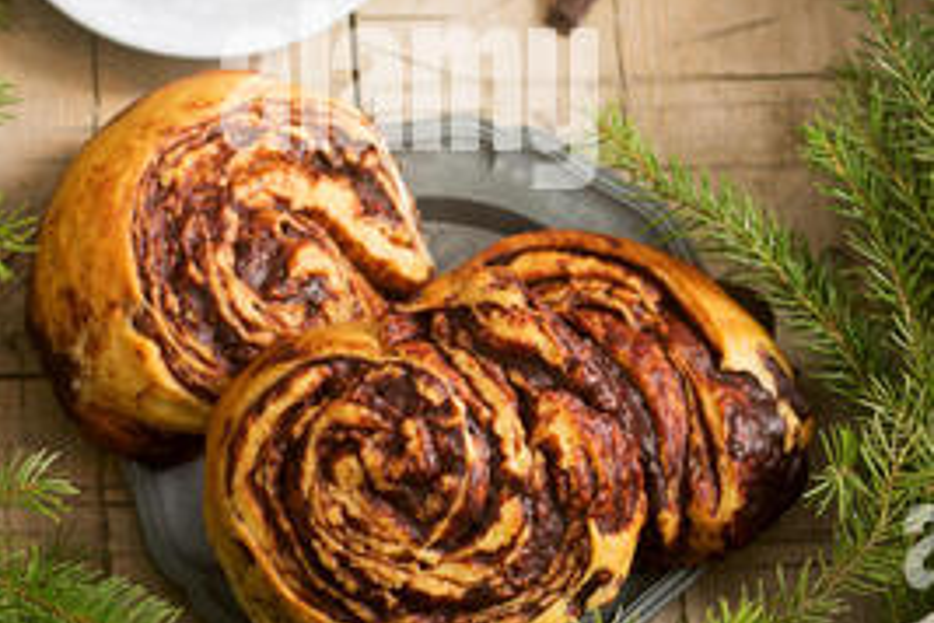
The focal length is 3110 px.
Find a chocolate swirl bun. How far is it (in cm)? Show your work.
Position in the image: (421, 491)
Opposite edges: (229, 575), (617, 418)
Size in pixels = √((617 - 229)² + (575 - 418)²) = 419 px
True size ≈ 10.7 cm
Depth = focal length · true size / size in pixels = 3110 · 10.7 / 419 = 79.4 cm
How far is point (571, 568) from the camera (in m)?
0.801
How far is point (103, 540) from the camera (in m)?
0.863
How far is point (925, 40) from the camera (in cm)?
86.2
